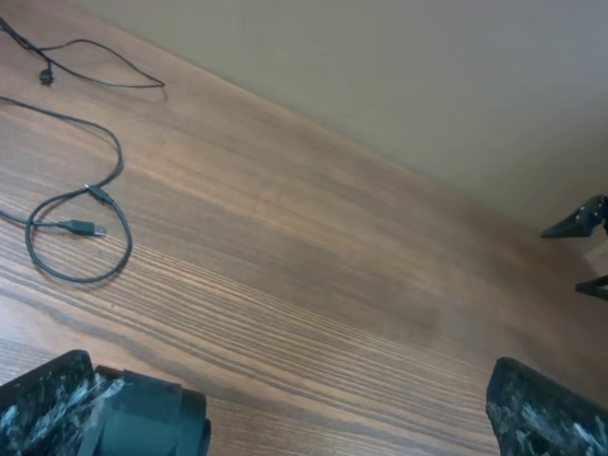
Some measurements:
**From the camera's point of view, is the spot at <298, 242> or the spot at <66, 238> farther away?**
spot at <298, 242>

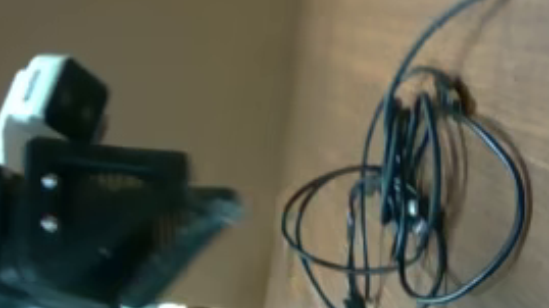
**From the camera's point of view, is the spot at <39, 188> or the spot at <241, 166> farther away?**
spot at <241, 166>

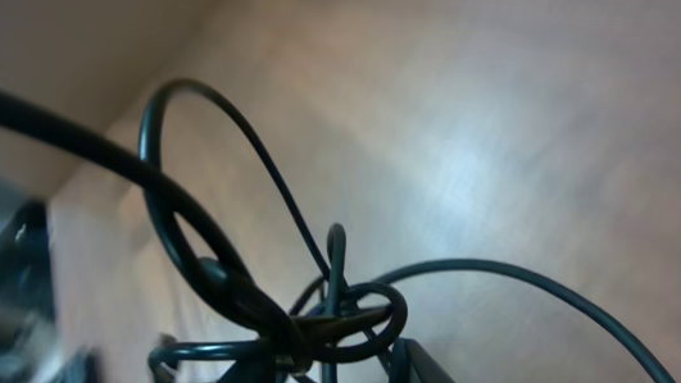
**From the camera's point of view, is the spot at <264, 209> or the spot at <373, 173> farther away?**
spot at <264, 209>

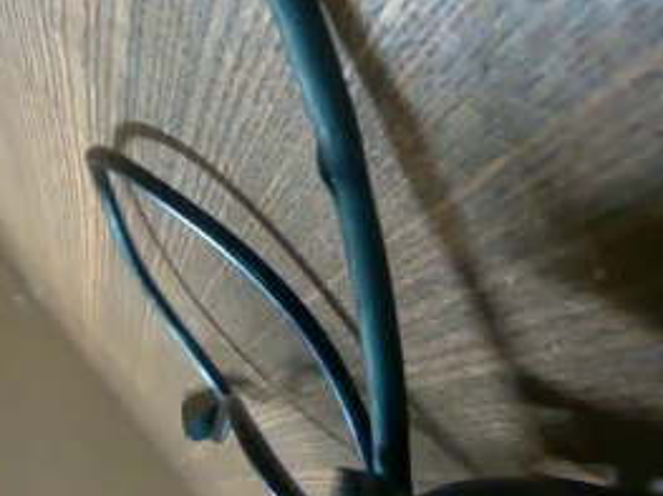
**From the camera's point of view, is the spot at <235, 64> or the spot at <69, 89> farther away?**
spot at <69, 89>

